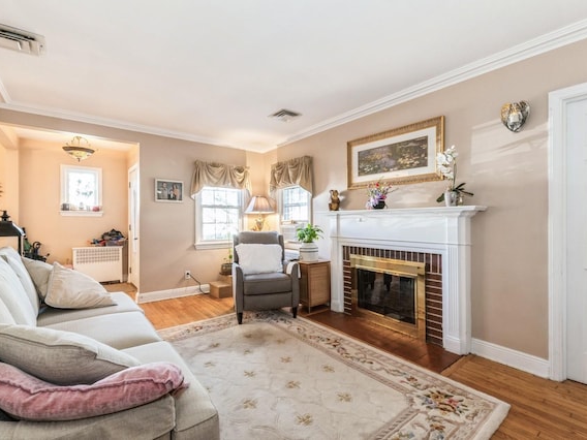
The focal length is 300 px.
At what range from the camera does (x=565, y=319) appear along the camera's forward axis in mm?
2227

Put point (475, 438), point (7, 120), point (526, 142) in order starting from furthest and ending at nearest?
point (7, 120), point (526, 142), point (475, 438)

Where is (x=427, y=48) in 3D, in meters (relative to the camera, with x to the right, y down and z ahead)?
(1.07, -1.38, 2.39)

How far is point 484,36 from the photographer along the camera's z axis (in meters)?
2.25

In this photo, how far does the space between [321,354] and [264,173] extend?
3.69 m

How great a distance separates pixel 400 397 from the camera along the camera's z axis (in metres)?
1.98

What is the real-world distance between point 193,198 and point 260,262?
1.91 metres

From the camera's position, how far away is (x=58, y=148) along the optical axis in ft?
16.9

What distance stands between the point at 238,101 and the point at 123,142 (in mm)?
1975

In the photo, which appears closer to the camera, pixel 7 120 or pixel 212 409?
pixel 212 409

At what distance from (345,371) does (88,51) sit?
10.7ft

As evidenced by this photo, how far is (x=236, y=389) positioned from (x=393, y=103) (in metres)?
3.16

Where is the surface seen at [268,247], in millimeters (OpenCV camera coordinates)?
(-323, 349, 3807)

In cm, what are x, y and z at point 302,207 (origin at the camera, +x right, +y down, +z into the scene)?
(14, -20, 473)

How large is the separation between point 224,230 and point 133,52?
10.5ft

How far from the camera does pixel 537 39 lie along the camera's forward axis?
2.26 meters

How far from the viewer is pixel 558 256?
7.27ft

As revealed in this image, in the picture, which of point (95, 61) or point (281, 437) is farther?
point (95, 61)

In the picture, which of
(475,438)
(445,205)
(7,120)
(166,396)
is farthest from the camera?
(7,120)

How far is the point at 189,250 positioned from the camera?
15.6 ft

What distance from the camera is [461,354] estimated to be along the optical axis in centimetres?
261

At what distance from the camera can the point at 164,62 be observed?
257 cm

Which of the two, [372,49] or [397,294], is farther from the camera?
[397,294]
